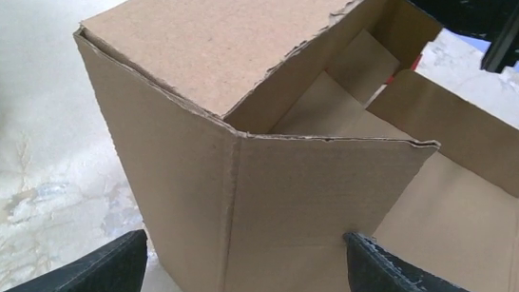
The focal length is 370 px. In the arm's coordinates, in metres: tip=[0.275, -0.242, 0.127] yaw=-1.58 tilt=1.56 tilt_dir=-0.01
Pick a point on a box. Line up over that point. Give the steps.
Box: at (236, 76)
Where the gripper would land: (240, 264)
Offset right in the picture ≈ -0.012 m
Offset up in the picture ≈ 0.017 m
Picture right, in the arm's axes = (cos(yaw), sin(yaw)) = (cos(-1.58), sin(-1.58)) = (-0.009, -1.000)
Picture up, in the arm's axes = (-sin(yaw), cos(yaw)) = (1.000, -0.009)
Move = offset right · picture right + offset up · picture up = -0.012 · (-0.009, -1.000) + 0.017 · (1.000, -0.009) = (0.017, 0.012) m
New position = tip + move = (0.275, -0.242) + (0.017, 0.012) = (0.292, -0.230) m
Distance to move = √(0.017² + 0.012²) = 0.021 m
Lined up to begin with (within 0.02 m)? 0.021 ≥ 0.02, so no
